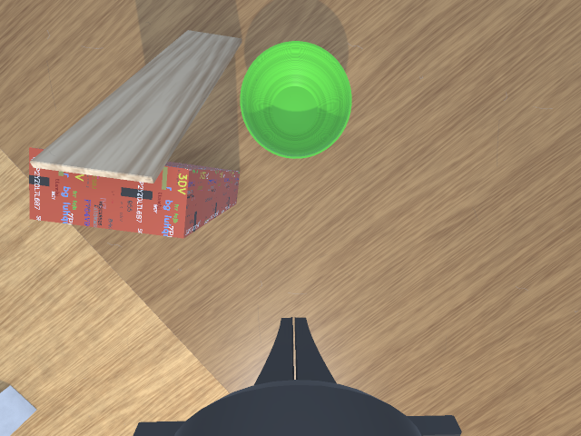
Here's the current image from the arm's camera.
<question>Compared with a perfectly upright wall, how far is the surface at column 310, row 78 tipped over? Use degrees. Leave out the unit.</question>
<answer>43</answer>
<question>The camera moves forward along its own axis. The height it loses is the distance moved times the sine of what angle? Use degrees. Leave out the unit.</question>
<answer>81</answer>
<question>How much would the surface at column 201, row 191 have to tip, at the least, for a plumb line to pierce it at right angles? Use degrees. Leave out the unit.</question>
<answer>90</answer>
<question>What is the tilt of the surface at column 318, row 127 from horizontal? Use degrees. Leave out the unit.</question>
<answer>46</answer>
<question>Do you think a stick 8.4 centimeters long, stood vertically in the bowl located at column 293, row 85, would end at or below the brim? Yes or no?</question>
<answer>No.</answer>
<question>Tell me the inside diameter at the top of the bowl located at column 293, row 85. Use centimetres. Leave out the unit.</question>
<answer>11.3</answer>
